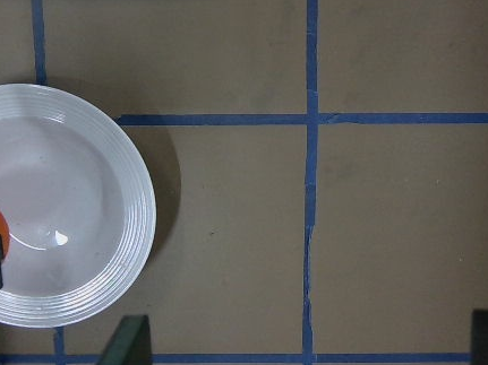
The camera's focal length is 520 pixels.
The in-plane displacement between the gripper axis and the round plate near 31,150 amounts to 22.9 cm to the left and 1.4 cm up.
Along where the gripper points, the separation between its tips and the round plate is 32.0 cm.
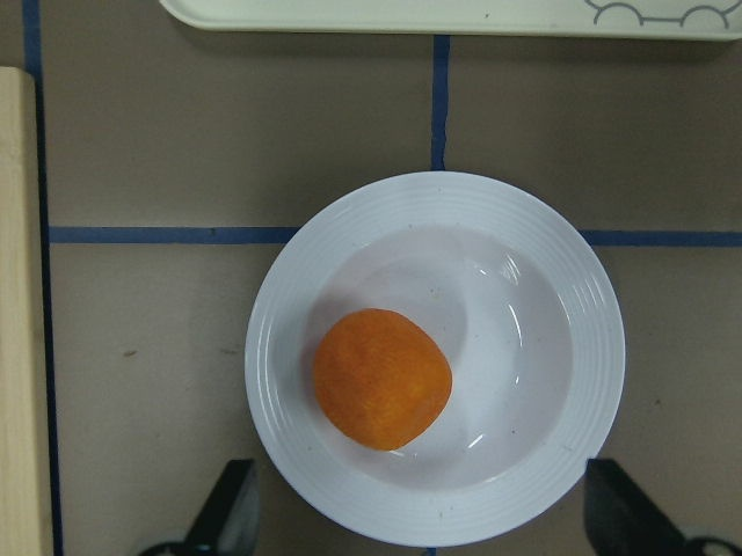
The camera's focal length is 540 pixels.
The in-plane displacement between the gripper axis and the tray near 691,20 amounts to 19.4 cm to the right and 20.6 cm up.
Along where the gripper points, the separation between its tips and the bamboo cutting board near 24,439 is 17.9 cm.
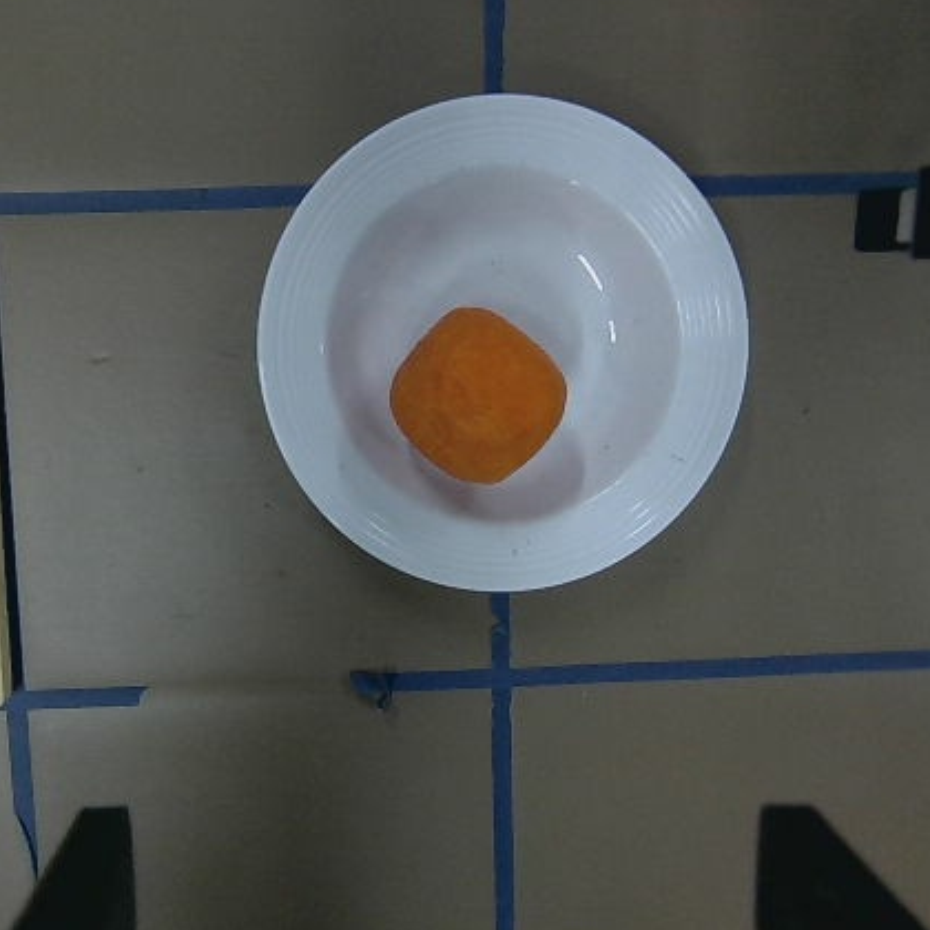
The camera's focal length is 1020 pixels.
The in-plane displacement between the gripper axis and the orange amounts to 4.0 cm to the right and 5.8 cm up.
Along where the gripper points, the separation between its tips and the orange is 27.9 cm.
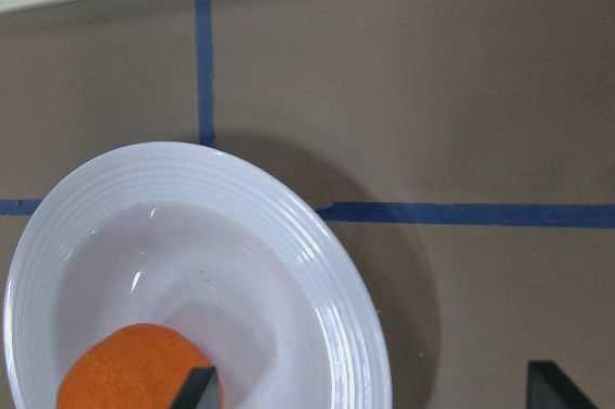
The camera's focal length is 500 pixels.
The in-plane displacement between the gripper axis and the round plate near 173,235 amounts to 9.5 cm to the left and 2.7 cm up.
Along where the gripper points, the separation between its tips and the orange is 6.6 cm.
